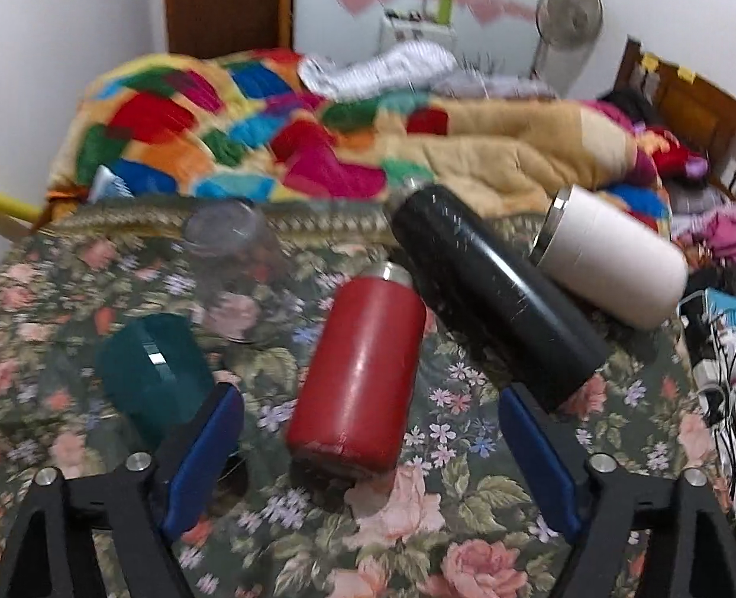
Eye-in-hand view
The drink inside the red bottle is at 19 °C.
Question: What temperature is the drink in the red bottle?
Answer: The drink in the red bottle is at 19 °C.

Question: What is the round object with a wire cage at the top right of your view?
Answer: An electric fan

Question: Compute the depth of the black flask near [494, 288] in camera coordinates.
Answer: Roughly 22.3 centimetres.

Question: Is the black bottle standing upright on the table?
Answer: No, the black bottle is lying on its side.

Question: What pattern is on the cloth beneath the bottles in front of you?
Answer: Flowers and leaves

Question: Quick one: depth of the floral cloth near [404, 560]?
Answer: Roughly 16.2 centimetres.

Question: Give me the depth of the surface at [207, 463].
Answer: Roughly 8.0 centimetres.

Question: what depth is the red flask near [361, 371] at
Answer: Roughly 17.8 centimetres.

